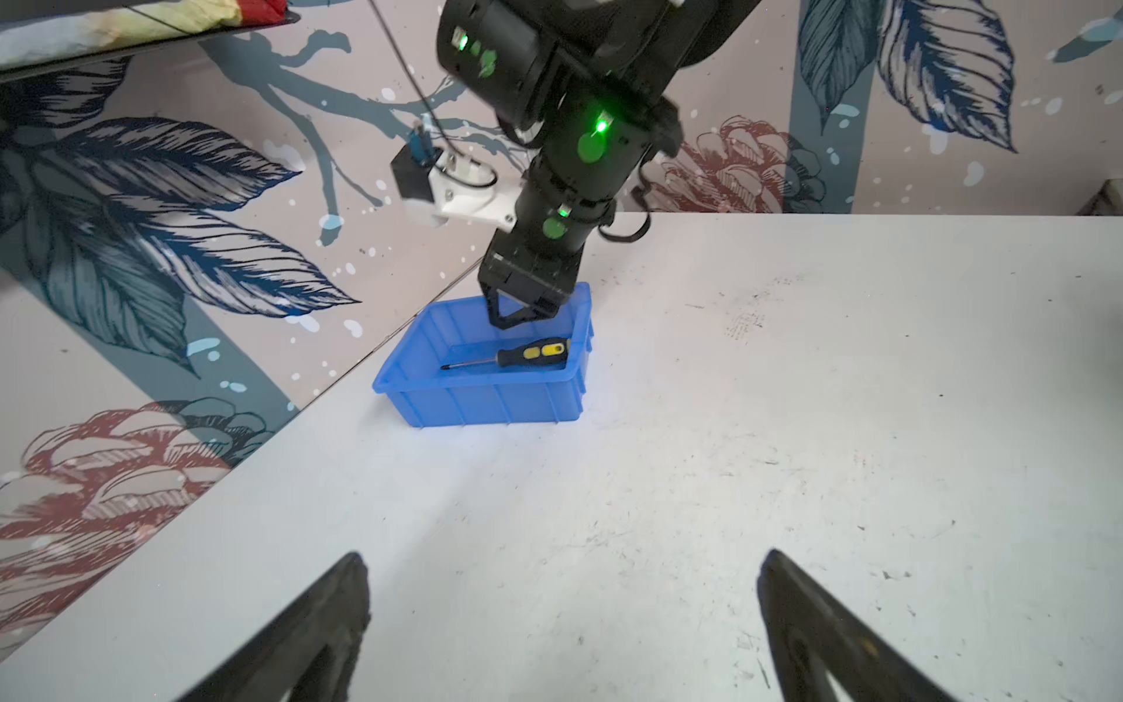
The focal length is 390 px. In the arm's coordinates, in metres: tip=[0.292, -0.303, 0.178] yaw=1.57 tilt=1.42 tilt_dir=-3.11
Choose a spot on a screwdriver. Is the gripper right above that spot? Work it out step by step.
Screwdriver: at (547, 352)
Where the gripper would land: below the picture
Gap right in the picture ≈ -0.038 m
Gap up in the picture ≈ 0.252 m
Picture right, in the arm's axes = (cos(yaw), sin(yaw)) = (cos(1.57), sin(1.57)) = (0.001, 1.000)
Picture up, in the arm's axes = (-sin(yaw), cos(yaw)) = (-1.000, 0.001)
Move = gap right × picture right + gap up × picture up = -0.038 × (0.001, 1.000) + 0.252 × (-1.000, 0.001) = (-0.252, -0.038) m
New position = tip + move = (0.292, -0.303) + (-0.252, -0.038) = (0.040, -0.341) m
Length of the move = √((-0.252)² + (-0.038)²) = 0.255 m
Lined up (within 0.02 m)? 0.255 ≥ 0.02, so no
